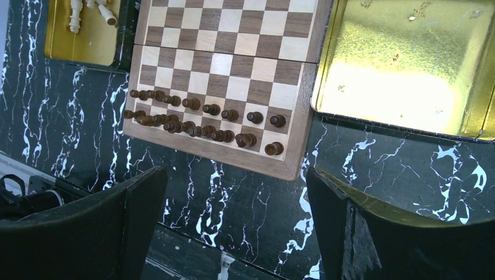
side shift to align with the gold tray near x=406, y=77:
186 millimetres to the right
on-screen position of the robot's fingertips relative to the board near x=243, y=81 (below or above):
below
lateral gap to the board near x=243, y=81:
4 millimetres to the right
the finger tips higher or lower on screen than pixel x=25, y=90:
lower
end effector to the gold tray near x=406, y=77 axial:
150 millimetres
